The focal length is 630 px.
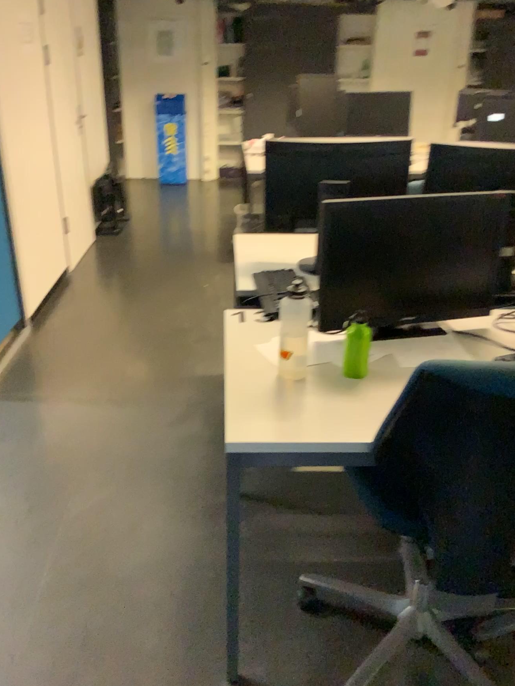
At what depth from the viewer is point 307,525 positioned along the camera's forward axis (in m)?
2.18

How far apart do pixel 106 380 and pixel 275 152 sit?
1.47 meters

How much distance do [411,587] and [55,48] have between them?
4.39 metres

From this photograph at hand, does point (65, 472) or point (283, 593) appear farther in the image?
point (65, 472)

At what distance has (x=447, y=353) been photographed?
6.05ft

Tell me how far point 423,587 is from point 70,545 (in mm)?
1191

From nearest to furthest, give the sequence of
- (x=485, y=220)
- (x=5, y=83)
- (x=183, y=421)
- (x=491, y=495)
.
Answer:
(x=491, y=495) → (x=485, y=220) → (x=183, y=421) → (x=5, y=83)

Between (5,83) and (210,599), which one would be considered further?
(5,83)

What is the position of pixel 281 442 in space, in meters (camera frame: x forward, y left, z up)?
(1.34, -0.05, -0.21)

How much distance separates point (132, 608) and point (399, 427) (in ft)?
3.58

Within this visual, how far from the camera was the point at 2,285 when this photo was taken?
3278 mm

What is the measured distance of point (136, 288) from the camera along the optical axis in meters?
4.46

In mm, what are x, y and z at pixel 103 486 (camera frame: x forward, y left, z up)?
(2377, 583, -544)

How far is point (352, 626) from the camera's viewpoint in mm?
1767

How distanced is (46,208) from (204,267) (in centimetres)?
128

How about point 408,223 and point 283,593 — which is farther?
point 283,593

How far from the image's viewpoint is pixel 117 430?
108 inches

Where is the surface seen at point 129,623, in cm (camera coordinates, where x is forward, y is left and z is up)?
(180, 36, -80)

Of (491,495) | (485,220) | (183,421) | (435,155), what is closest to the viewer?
(491,495)

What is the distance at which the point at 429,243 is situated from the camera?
1.82 m

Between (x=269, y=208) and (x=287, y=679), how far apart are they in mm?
1603

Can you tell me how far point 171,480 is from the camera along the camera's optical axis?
2.42 metres

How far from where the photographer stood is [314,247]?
2438 millimetres
